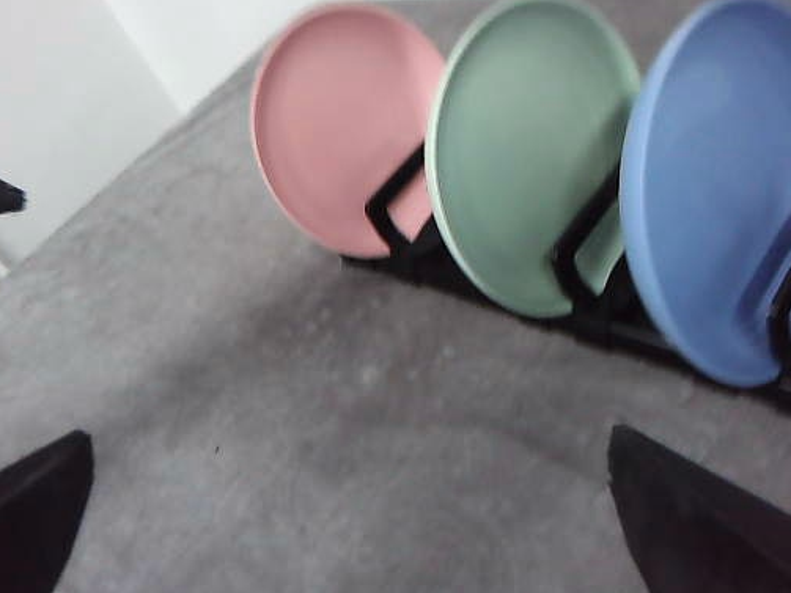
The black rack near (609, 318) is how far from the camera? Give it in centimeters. approx. 44.4 centimeters
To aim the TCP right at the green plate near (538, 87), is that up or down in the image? up
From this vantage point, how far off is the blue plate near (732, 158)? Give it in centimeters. approx. 38.4 centimeters
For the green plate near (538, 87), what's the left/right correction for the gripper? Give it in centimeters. 12.1 centimeters right
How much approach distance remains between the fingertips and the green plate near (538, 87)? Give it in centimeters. approx. 36.7 centimeters
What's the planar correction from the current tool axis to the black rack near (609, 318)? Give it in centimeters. 16.1 centimeters right; 11.0 centimeters down
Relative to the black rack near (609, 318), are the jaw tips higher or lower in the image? lower
